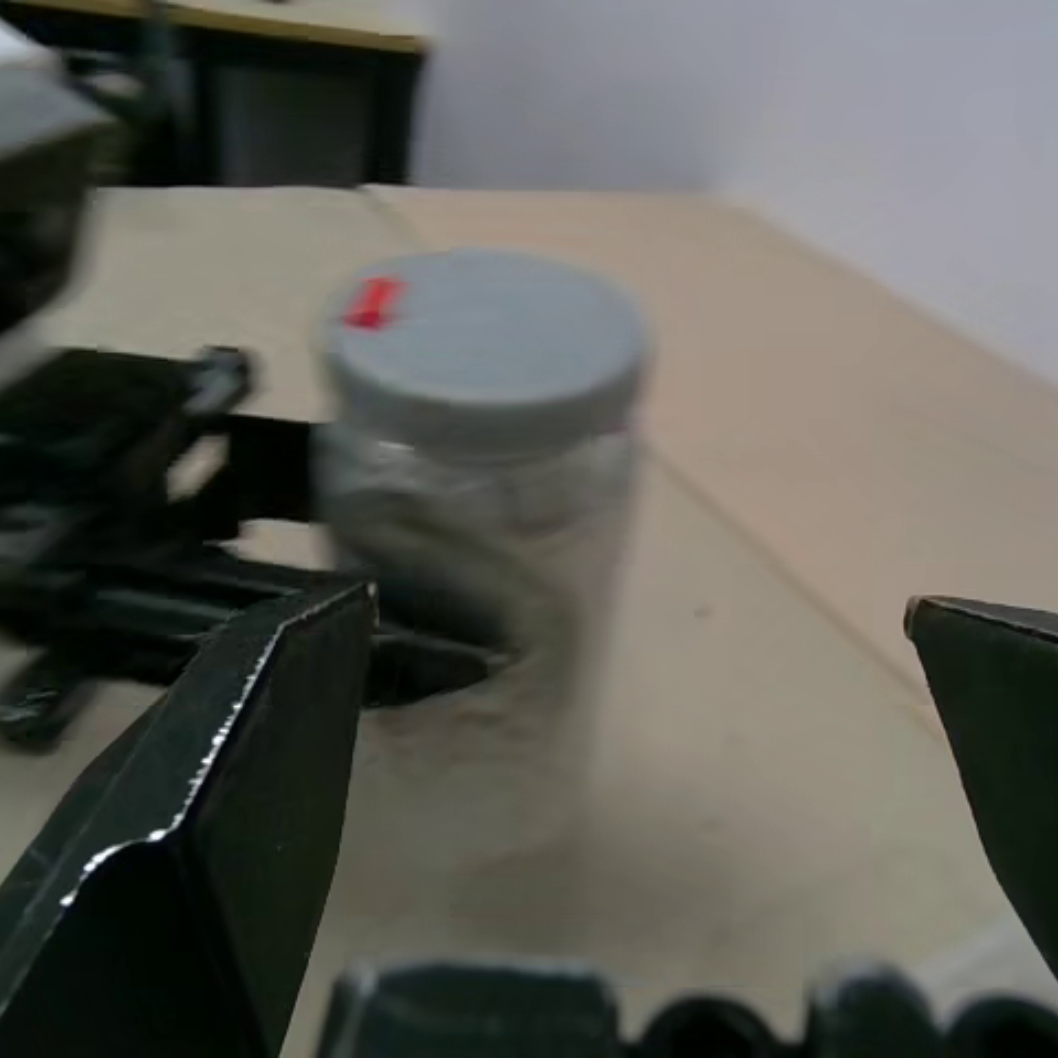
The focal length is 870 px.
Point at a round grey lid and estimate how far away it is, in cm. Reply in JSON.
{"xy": [474, 353], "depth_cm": 13.1}
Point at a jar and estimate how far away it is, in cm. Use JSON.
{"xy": [481, 450], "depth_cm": 12.8}
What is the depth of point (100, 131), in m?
0.136
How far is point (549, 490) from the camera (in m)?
0.135
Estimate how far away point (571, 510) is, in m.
0.139
